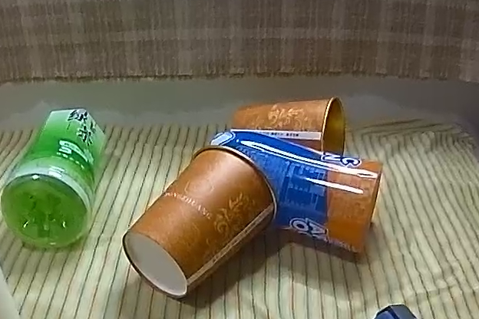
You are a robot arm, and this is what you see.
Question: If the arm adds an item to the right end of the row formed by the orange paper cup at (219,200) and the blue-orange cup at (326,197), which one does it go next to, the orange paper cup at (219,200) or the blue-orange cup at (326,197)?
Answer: The blue-orange cup

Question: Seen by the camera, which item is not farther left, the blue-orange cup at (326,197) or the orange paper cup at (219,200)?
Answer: The blue-orange cup

